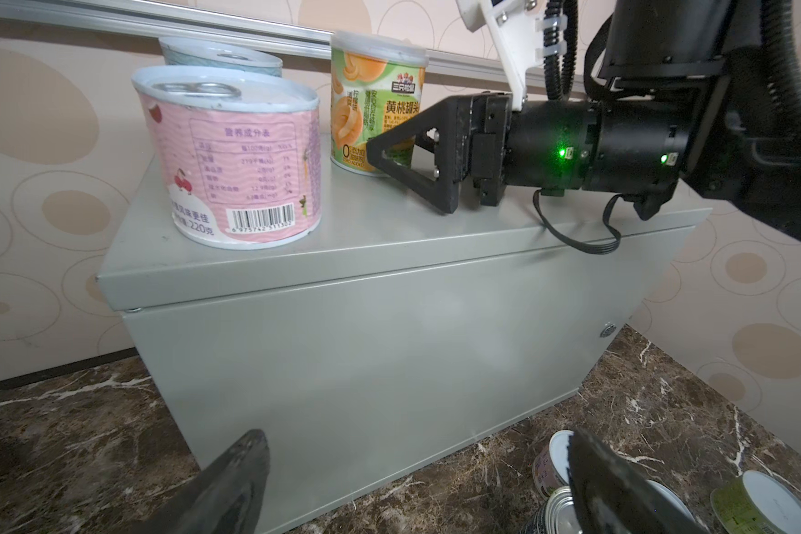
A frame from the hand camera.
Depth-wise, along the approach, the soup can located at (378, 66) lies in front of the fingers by 18.8 centimeters.
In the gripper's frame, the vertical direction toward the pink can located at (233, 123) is up.
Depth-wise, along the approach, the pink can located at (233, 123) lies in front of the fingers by 7.4 centimeters.
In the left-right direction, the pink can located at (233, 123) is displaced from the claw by 7.3 centimeters to the left.
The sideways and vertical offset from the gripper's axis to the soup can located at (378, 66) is 2.5 centimeters to the left and 11.3 centimeters up.
